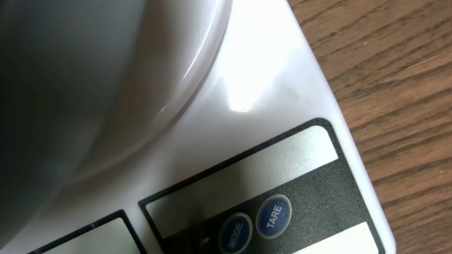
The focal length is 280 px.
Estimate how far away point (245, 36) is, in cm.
9.0
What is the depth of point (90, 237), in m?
0.10
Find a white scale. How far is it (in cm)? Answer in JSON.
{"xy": [235, 149], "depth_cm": 9.2}
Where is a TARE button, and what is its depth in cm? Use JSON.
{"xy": [275, 210], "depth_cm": 9.4}
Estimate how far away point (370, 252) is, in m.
0.10
